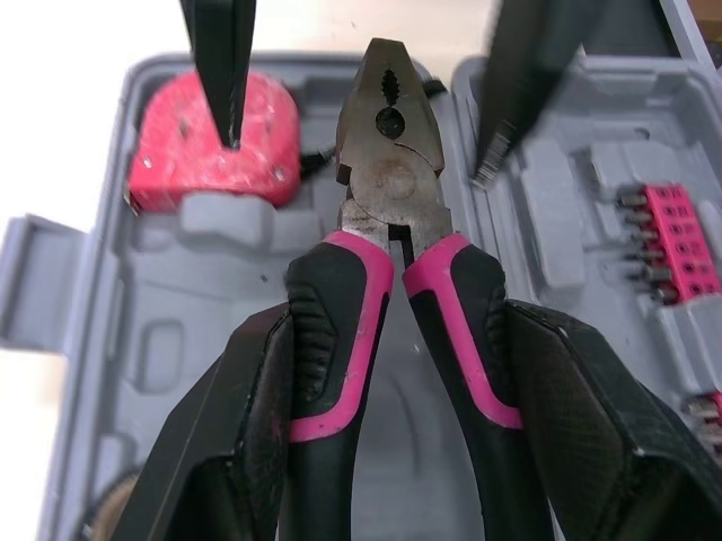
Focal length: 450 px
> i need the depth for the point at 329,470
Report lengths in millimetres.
roughly 72mm
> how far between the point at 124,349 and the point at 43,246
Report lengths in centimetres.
roughly 3.8cm
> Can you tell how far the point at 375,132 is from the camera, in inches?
roughly 3.9in
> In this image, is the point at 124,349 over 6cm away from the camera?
yes
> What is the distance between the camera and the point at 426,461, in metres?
roughly 0.130m
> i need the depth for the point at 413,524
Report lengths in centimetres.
roughly 12.4cm
